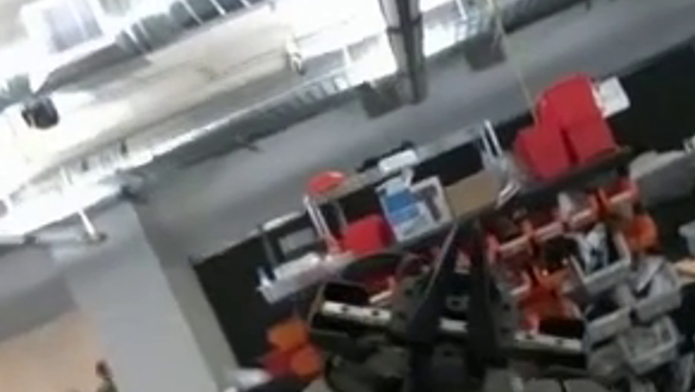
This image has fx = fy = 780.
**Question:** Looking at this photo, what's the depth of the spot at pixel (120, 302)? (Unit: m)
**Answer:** 5.03

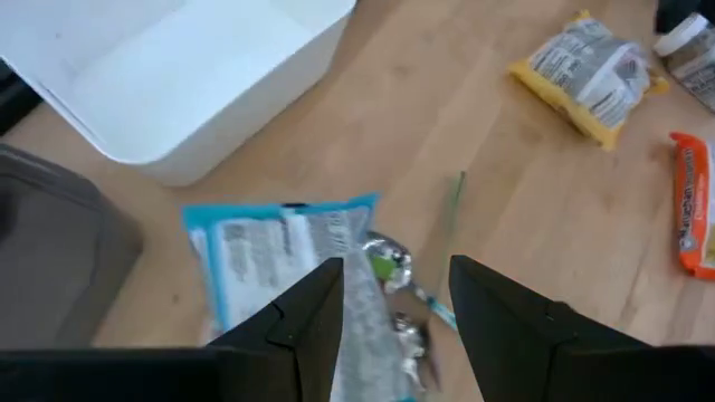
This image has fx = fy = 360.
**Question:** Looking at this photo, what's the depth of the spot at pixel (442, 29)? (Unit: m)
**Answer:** 0.35

